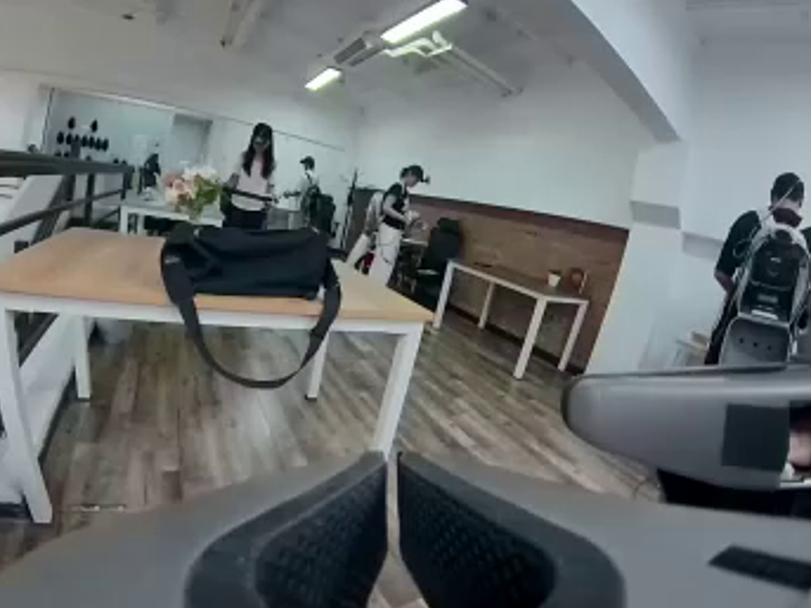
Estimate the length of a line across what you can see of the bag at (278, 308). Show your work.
Actual size ≈ 39.1 cm
Edge pixels: (173, 303), (336, 312)
Apparent size = √((336 - 173)² + (312 - 303)²) = 163 px
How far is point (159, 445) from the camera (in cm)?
116.2
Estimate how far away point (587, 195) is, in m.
2.984
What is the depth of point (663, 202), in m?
2.225
